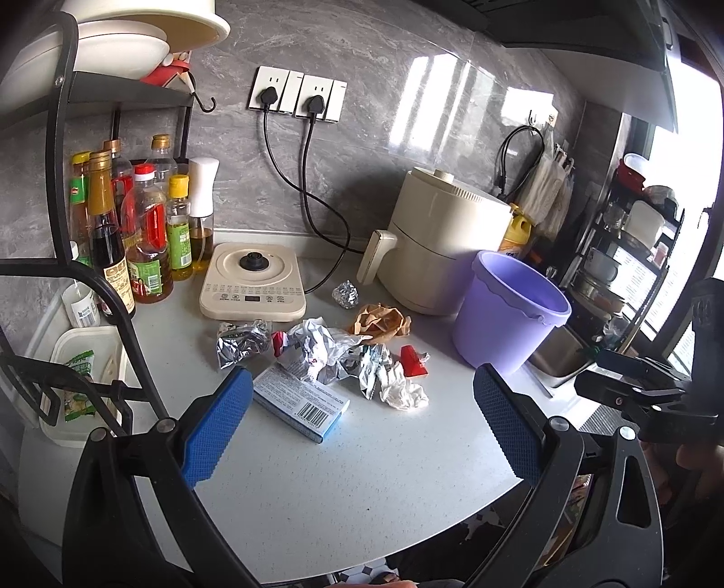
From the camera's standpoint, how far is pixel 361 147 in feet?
1.724

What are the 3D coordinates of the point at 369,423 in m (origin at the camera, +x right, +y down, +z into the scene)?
(0.009, 0.162, 0.311)

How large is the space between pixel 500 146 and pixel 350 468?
0.798 meters

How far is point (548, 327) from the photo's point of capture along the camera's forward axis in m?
0.347

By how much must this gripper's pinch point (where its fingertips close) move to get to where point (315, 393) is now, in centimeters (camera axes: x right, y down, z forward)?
(-5.3, 8.4, 17.3)

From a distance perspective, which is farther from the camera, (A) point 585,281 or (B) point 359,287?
(A) point 585,281

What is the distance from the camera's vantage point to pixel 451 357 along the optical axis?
453 millimetres

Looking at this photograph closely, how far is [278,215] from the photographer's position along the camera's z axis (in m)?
0.551

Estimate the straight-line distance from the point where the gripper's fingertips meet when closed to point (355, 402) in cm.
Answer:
22.9

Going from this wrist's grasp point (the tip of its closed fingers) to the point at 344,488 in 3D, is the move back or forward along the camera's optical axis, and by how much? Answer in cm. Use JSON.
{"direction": "forward", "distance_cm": 10.1}

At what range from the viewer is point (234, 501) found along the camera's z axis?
18.6 cm

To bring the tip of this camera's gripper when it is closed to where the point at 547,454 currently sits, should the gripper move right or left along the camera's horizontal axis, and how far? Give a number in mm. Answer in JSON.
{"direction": "right", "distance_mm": 56}

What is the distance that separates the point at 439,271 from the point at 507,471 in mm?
347

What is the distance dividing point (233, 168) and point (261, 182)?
6.6 centimetres

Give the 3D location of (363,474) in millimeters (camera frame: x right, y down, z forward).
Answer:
(2, 197, 251)

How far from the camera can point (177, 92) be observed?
0.782 feet

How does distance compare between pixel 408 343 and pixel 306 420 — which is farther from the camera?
pixel 408 343

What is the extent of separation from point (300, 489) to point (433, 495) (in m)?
0.146

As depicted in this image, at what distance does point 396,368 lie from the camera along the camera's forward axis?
0.370 metres

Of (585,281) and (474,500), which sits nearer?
(474,500)

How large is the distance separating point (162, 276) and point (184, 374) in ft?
0.567

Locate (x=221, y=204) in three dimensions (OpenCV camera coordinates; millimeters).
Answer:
(-281, -172, 490)

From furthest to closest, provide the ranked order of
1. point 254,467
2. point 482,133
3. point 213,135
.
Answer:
1. point 482,133
2. point 213,135
3. point 254,467

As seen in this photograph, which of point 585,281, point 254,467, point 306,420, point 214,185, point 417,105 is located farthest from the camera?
point 585,281

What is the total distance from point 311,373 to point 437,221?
0.314 meters

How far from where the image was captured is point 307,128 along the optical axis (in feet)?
1.524

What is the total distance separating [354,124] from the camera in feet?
1.609
